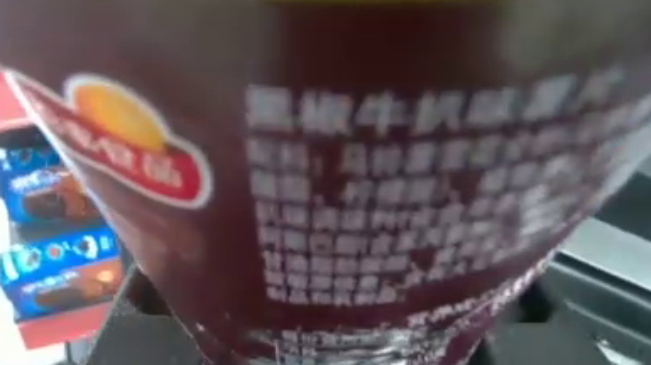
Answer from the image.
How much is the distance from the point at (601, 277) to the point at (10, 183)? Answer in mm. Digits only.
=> 583
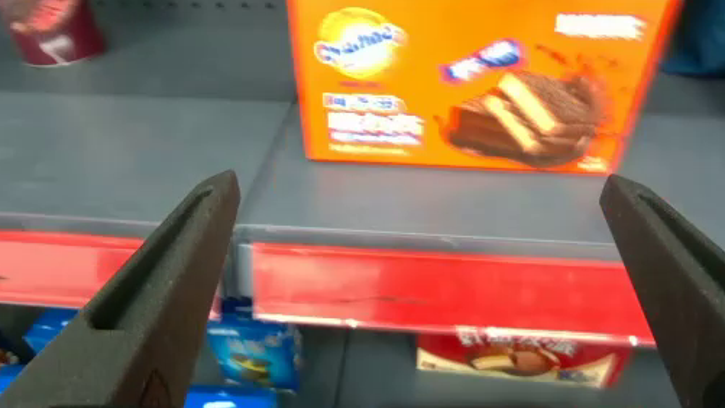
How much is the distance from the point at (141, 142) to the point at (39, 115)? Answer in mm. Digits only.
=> 91
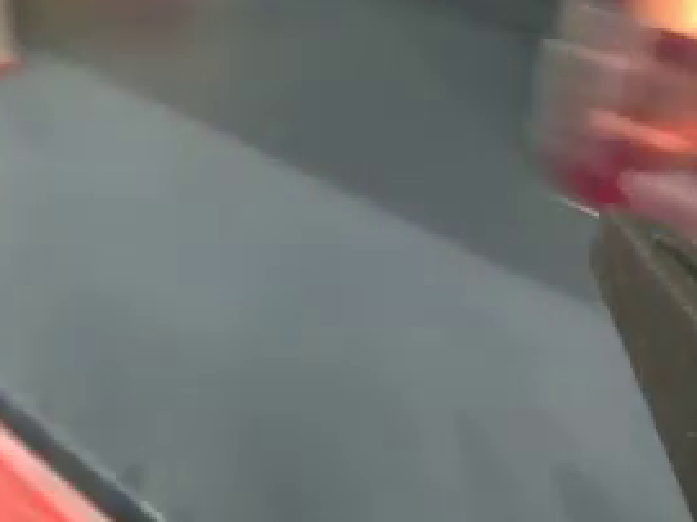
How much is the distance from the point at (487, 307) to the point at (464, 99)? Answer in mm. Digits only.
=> 116
